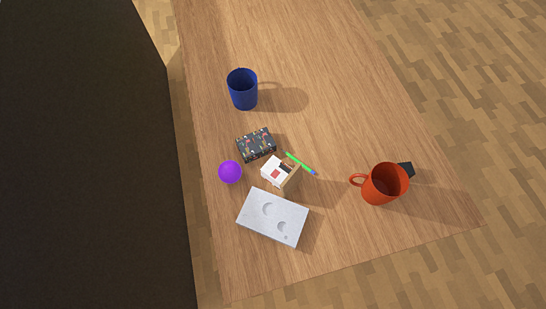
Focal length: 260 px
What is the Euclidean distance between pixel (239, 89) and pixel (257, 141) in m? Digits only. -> 0.226
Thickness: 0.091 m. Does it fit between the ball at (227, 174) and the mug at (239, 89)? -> yes
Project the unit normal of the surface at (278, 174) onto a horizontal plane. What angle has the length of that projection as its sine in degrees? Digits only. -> 0
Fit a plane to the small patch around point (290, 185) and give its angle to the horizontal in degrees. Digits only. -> 80
